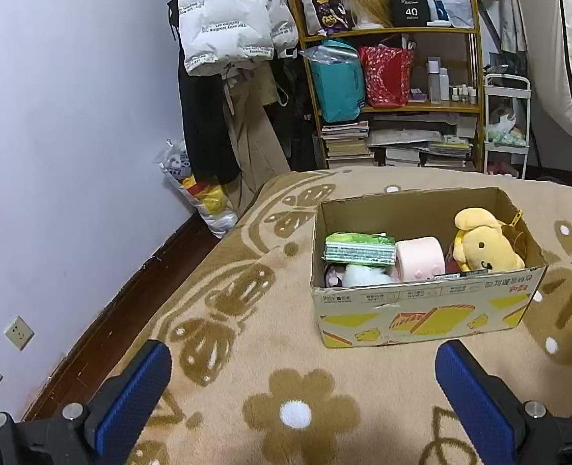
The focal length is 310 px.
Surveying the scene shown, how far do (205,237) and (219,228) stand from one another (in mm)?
144

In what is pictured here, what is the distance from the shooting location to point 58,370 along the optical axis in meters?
0.835

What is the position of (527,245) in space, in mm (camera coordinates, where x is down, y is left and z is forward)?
(10, -265, 272)

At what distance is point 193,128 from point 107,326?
83.5 cm

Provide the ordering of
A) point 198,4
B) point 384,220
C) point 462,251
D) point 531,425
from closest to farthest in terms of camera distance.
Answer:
point 531,425 < point 462,251 < point 384,220 < point 198,4

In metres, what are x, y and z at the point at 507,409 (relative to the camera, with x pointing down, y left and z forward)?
(0.045, -0.057, 0.057)

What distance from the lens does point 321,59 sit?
1.044 meters

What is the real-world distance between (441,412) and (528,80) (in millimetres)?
1284

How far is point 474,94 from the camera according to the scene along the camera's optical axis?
3.299ft

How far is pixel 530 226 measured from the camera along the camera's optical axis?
42.2cm

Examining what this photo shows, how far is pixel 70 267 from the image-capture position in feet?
3.039

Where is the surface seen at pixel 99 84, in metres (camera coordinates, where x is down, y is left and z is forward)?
(-0.562, 0.705, 0.932)

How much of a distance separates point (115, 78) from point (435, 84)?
1268mm

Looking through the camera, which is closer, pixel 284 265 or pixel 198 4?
pixel 284 265

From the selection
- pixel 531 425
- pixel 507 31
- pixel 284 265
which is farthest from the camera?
pixel 507 31

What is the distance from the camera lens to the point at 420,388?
0.908 ft

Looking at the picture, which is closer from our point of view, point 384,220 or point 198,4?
point 384,220

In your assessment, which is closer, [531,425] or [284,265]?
[531,425]

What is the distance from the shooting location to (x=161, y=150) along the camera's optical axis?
49.08 inches

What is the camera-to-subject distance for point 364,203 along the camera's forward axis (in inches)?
15.03

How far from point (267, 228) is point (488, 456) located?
55.8 cm

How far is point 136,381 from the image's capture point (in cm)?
7.7

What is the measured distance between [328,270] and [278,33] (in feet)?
3.186
